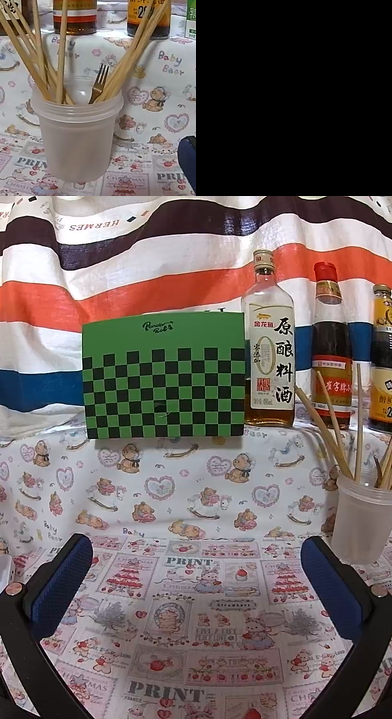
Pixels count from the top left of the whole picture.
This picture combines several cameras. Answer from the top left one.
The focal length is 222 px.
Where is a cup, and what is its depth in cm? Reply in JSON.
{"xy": [77, 139], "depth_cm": 20.7}
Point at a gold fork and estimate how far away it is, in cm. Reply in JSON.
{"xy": [99, 81], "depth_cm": 25.3}
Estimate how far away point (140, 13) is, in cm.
26.7
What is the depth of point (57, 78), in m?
0.247
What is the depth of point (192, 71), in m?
0.259
